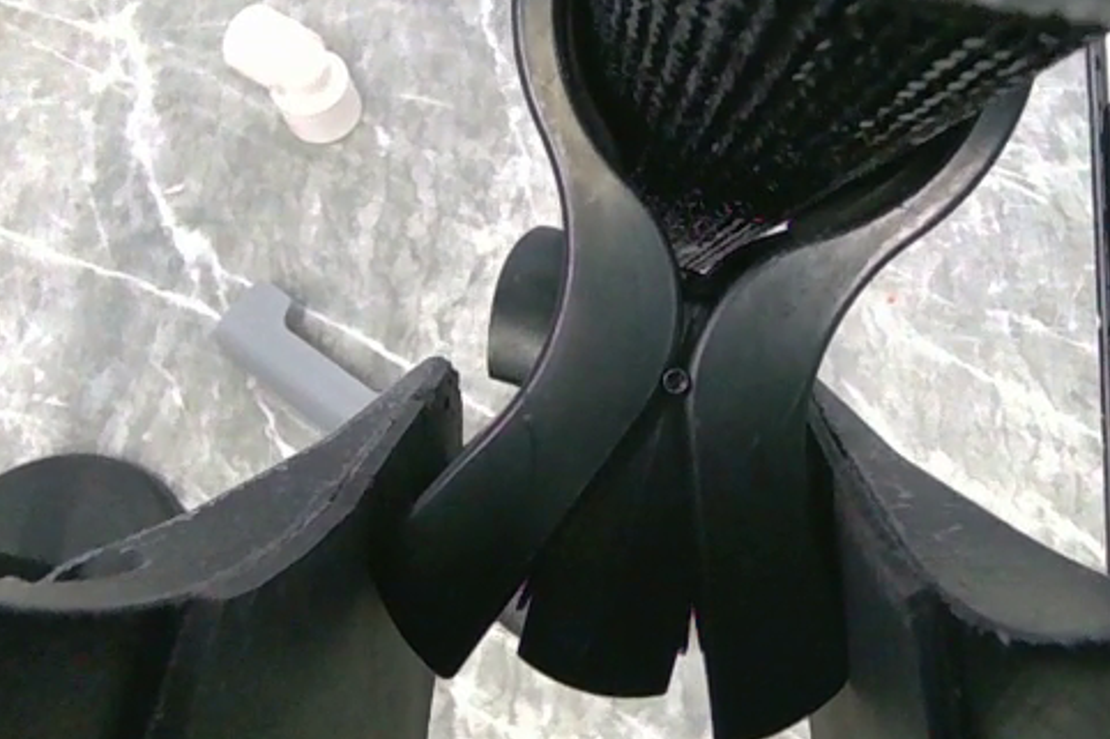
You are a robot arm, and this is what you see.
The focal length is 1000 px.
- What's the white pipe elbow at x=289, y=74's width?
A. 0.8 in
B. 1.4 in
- B. 1.4 in
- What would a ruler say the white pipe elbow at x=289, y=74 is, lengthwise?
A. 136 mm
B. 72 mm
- B. 72 mm
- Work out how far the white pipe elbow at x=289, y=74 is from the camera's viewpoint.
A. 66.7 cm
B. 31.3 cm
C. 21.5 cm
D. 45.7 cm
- D. 45.7 cm
